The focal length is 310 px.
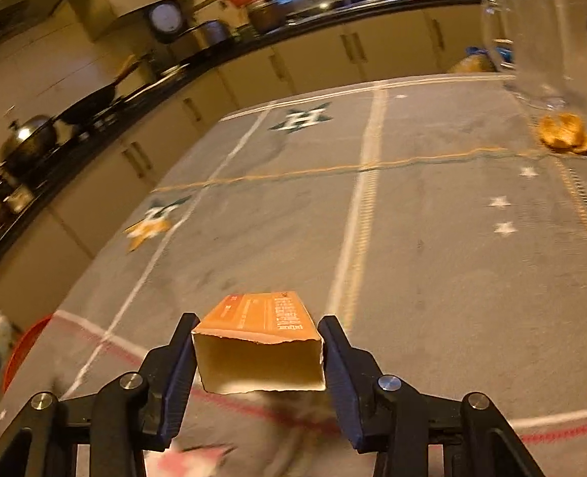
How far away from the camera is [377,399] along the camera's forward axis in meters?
0.08

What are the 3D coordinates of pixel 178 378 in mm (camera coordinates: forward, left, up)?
(83, 34, -43)

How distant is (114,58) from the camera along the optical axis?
4.594 ft

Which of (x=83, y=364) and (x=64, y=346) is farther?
(x=64, y=346)

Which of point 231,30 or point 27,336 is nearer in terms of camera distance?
point 27,336

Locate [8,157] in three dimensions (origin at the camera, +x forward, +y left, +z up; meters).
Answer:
(0.753, 1.037, 0.309)

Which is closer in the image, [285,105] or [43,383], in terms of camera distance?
[43,383]

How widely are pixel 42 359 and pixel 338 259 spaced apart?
34.3 cm

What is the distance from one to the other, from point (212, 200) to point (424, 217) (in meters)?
0.25

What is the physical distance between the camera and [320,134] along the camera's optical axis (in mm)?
402

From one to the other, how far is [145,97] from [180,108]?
0.577 feet

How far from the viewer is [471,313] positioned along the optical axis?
0.543 feet

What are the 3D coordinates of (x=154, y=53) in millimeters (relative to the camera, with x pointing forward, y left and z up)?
(1519, 812, 1145)

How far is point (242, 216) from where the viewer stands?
1.049 feet

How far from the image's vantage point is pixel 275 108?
54.4 centimetres

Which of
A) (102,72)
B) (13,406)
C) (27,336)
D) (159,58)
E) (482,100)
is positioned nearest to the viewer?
(13,406)

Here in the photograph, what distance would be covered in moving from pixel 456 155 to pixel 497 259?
0.13 meters

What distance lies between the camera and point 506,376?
12.9cm

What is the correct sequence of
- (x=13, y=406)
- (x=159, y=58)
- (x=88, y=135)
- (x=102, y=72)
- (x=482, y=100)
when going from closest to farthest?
(x=13, y=406) → (x=482, y=100) → (x=88, y=135) → (x=102, y=72) → (x=159, y=58)

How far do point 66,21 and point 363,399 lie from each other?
203.8 centimetres

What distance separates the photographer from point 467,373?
0.462ft

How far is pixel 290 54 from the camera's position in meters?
1.31

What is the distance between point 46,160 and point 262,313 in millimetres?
1297
